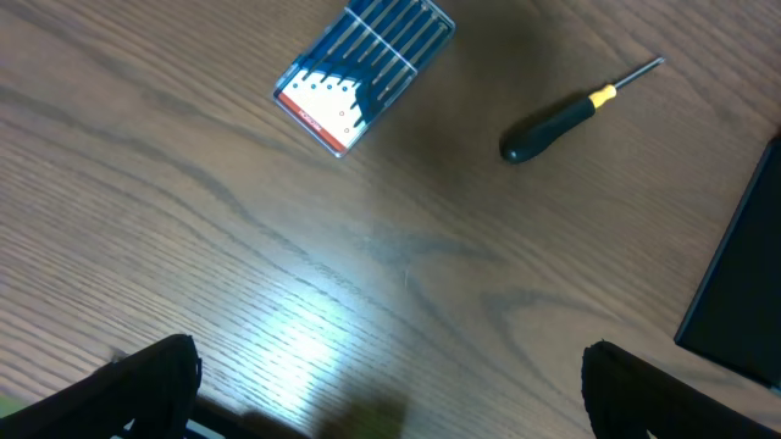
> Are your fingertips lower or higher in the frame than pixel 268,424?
higher
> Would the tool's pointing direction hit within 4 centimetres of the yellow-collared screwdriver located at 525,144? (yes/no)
no
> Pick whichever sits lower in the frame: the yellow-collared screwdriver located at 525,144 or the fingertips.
the fingertips
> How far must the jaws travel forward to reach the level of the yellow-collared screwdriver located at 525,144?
213 millimetres
